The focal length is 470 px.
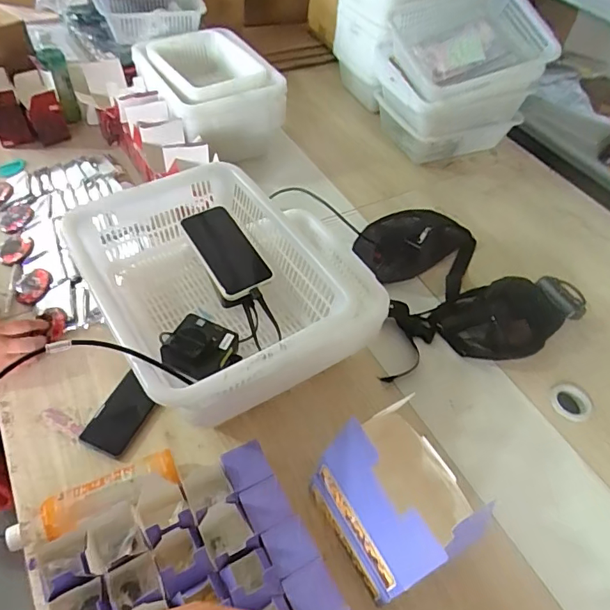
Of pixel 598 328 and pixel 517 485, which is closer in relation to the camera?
pixel 517 485

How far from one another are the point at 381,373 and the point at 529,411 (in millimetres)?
267

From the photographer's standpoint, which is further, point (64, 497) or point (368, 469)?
point (64, 497)

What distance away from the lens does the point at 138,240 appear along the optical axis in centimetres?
73.7

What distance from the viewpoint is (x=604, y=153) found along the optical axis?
1.677 meters

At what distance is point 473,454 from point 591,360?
1.082 ft

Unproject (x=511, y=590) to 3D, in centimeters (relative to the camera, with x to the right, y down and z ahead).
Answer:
(27.3, 37.9, 62.9)

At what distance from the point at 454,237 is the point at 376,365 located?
41.3 cm

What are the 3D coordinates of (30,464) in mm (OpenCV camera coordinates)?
(-411, 239, 711)

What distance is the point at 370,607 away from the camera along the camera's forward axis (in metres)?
0.639

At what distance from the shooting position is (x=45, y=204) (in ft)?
3.365

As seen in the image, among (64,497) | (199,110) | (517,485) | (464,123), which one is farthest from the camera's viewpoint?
(464,123)

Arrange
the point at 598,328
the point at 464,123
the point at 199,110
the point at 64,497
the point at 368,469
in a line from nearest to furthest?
the point at 368,469
the point at 64,497
the point at 598,328
the point at 199,110
the point at 464,123

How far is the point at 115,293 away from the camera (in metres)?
0.665

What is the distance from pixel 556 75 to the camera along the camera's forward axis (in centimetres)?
203.1

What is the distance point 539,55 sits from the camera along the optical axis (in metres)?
1.112

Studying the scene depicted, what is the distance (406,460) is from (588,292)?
2.192 ft

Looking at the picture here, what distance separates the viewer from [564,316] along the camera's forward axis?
0.935 m

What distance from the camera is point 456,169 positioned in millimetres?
1329

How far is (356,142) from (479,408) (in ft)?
2.959

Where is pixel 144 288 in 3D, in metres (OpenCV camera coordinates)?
(-0.239, -0.025, 0.707)

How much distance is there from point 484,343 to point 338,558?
18.39 inches
